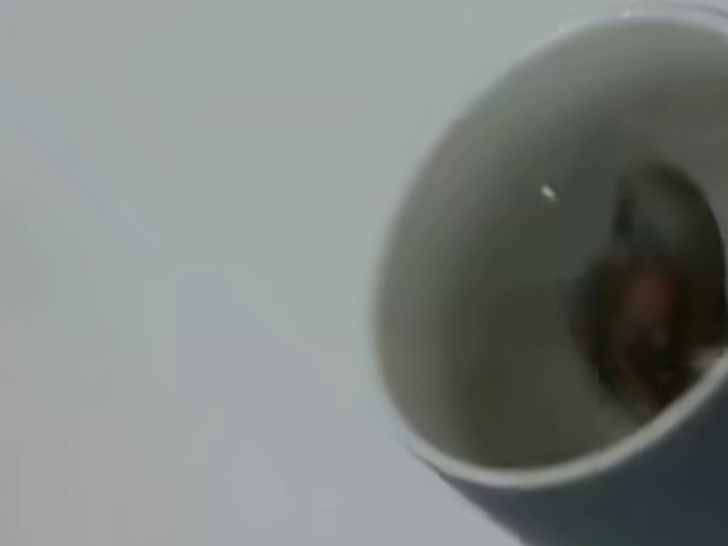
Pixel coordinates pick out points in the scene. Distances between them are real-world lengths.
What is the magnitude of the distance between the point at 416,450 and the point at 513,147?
5.5 cm

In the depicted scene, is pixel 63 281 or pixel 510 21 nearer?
pixel 510 21

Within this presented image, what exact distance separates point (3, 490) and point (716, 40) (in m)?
0.29

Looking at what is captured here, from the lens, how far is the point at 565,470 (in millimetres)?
204

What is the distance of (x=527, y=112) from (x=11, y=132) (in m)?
0.33

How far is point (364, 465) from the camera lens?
1.168ft

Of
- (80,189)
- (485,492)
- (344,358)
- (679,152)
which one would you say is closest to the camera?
(485,492)

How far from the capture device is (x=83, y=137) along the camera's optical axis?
502 millimetres

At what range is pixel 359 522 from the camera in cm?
34.9

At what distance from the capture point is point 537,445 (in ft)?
0.80

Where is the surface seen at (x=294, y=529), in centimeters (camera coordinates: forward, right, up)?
(36.2, -1.7, -6.2)

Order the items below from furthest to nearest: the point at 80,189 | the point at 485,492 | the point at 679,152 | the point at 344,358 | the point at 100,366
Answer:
the point at 80,189 > the point at 100,366 > the point at 344,358 > the point at 679,152 > the point at 485,492

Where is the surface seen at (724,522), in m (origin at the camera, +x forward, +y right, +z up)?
(0.212, 0.050, -0.035)

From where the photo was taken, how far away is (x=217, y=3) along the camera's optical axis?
1.575 ft

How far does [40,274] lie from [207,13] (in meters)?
0.10

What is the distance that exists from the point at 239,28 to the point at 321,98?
0.06 m

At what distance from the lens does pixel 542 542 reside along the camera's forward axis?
8.89 inches

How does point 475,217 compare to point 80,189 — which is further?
point 80,189

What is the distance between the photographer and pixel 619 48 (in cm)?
23.4

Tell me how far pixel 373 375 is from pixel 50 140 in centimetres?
30.7

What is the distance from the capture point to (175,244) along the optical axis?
0.44 m

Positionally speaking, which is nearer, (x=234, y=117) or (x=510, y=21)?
(x=510, y=21)

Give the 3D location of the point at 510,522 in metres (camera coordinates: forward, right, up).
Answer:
(0.224, 0.022, -0.037)
